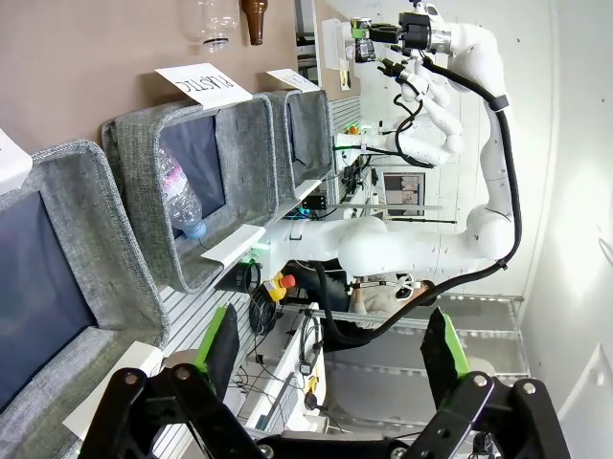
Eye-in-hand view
For pixel x=516, y=314 versus pixel x=578, y=203, closer to the camera is pixel x=578, y=203.
The range from the camera to pixel x=545, y=99 is 257 cm.
Of pixel x=170, y=132 and pixel x=366, y=165, the camera is farther from pixel x=366, y=165.
Of the pair pixel x=20, y=264 and pixel x=479, y=196, the one farther out is pixel x=479, y=196.
Pixel x=545, y=99 lies at a distance from pixel x=578, y=203 of about 105 cm.
